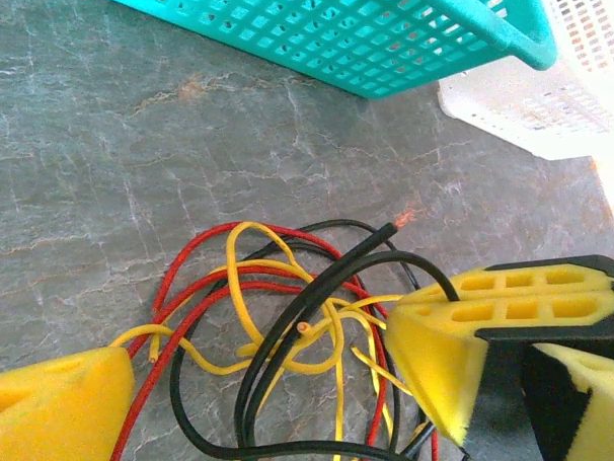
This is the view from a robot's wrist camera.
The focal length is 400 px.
Operator: To line the hand up with the white basket at pixel (578,108), how far left or right, and how far up or down? Roughly is fine.
Robot: 18 cm right, 2 cm up
Operator: Determine the vertical component, in the gripper camera image, of the teal basket at pixel (377,35)'s offset from the gripper's pointing line. Roughly is fine.
Robot: 7 cm up
Operator: The teal basket at pixel (377,35): how far in front of the fingers, along the direction the hand points? Roughly is fine.
Robot: around 15 cm
Operator: Should the jaws be shifted right to match up with the teal basket at pixel (377,35)? (yes/no)
Robot: yes
